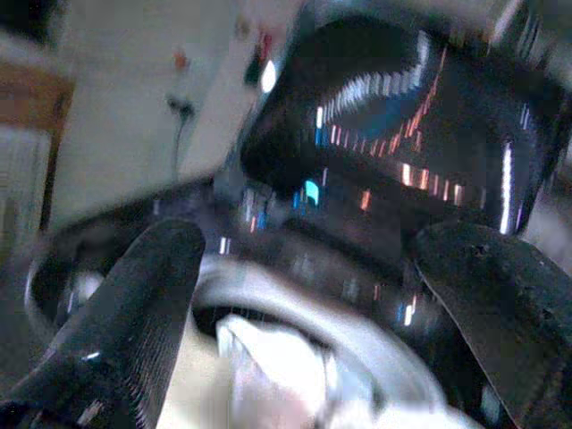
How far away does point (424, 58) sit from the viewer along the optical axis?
0.537m

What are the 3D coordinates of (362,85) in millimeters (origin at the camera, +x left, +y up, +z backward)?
(-118, 190, -555)

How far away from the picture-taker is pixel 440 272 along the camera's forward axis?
0.090 m

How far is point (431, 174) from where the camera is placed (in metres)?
0.543

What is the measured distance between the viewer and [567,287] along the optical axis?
0.063 m

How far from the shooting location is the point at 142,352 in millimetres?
62

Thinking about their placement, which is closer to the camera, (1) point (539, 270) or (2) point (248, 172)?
(1) point (539, 270)

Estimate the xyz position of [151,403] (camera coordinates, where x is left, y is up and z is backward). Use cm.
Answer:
(2.5, -3.6, -6.6)

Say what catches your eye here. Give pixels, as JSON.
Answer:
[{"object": "white cloth", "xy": [268, 366]}]

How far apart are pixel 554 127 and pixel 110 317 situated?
64.7 centimetres

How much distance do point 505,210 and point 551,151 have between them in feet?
0.395

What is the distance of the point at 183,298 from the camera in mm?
85

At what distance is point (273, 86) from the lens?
0.543 meters

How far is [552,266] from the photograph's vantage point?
0.225ft

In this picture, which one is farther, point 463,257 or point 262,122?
point 262,122

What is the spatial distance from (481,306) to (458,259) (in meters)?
0.011

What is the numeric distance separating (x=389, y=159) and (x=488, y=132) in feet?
0.490

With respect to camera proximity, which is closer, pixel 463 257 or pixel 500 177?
pixel 463 257
